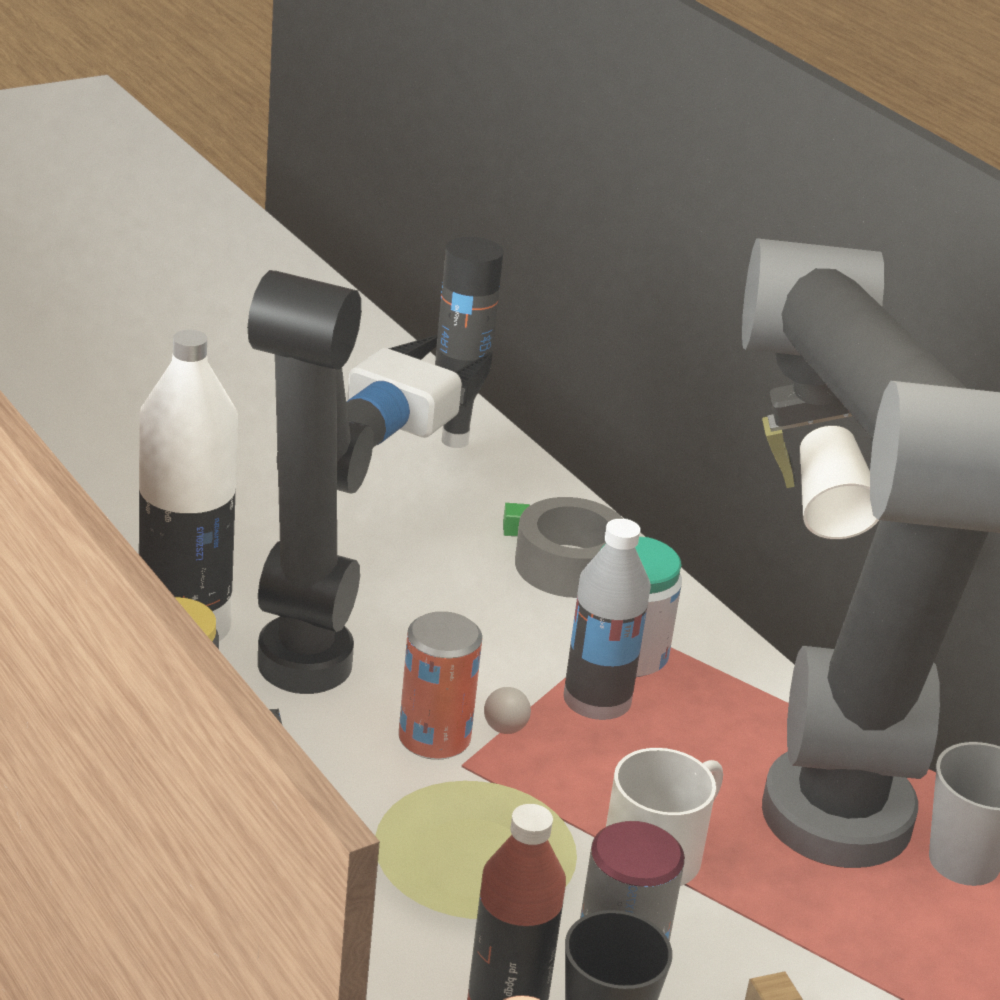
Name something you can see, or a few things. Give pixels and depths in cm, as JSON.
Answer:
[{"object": "ball", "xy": [507, 710], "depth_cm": 191.9}]

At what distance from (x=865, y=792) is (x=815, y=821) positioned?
0.05m

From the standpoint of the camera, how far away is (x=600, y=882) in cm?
166.0

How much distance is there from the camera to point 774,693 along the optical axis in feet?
6.69

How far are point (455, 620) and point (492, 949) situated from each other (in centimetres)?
36.5

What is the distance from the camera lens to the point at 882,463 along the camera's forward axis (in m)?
1.55

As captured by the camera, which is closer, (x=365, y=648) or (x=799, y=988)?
(x=799, y=988)

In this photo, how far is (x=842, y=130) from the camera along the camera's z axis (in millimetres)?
2258

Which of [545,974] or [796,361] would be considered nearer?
[545,974]

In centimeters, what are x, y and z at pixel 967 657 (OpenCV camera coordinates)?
(50.1, 16.9, 228.6)

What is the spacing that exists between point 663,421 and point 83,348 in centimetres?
71.4

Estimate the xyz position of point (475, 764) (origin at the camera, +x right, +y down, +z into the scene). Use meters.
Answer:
(-0.022, 0.236, 1.906)

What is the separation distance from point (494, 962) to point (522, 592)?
59.2 cm

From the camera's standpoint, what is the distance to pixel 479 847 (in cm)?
181.2

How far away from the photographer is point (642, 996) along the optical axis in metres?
1.57

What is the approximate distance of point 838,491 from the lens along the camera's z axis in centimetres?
213.1

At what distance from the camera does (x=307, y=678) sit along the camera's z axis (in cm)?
195.6

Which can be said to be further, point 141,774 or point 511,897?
point 511,897
